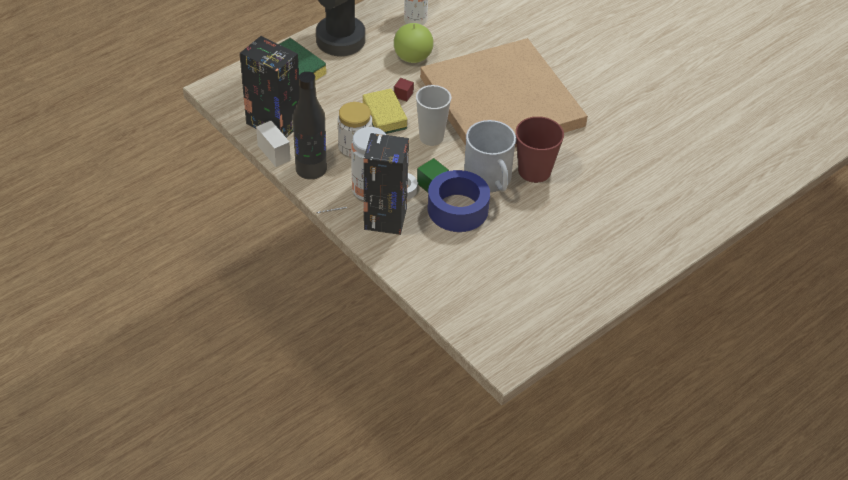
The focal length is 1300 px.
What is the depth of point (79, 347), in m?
3.13
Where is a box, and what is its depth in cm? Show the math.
Location: (385, 183)
Edge pixels: (364, 183), (407, 184)
Size in the image = √((407 - 364)² + (184 - 183)²) = 43 px
Actual size ≈ 7.7 cm
Depth = focal length · actual size / size in the image = 1300 · 7.7 / 43 = 232.8 cm
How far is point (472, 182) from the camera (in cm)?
242.2
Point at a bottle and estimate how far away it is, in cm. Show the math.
Location: (309, 130)
Edge pixels: (293, 126), (325, 124)
Size in the image = √((325 - 293)² + (126 - 124)²) = 32 px
Actual size ≈ 6.0 cm
Depth = focal length · actual size / size in the image = 1300 · 6.0 / 32 = 243.8 cm
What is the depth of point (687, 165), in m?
2.53
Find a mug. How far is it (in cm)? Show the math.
Location: (499, 149)
Edge pixels: (486, 180), (493, 120)
Size in the image = √((493 - 486)² + (180 - 120)²) = 60 px
Actual size ≈ 11.9 cm
Depth = focal length · actual size / size in the image = 1300 · 11.9 / 60 = 257.8 cm
